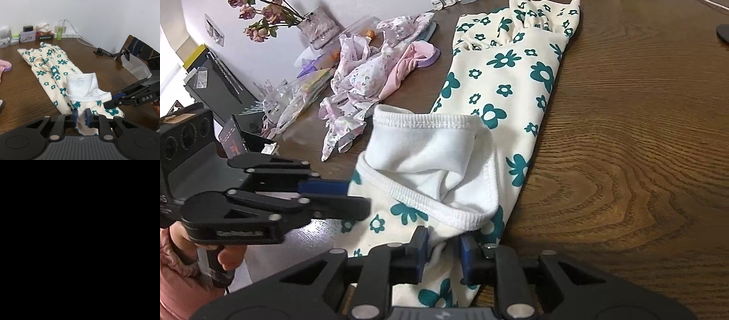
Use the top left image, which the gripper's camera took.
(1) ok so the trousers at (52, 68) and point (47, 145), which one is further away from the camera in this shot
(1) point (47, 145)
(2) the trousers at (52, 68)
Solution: 2
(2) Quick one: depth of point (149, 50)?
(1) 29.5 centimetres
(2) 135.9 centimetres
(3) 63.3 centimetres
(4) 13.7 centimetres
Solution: 3
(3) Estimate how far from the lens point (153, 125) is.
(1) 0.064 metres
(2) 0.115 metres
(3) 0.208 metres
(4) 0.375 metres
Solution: 3
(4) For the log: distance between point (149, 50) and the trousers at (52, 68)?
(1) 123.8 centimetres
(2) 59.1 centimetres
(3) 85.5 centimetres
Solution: 3
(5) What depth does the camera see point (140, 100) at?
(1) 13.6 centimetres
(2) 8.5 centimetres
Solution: 1
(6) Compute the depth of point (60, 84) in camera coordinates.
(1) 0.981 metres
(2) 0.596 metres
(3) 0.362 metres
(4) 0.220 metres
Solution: 4
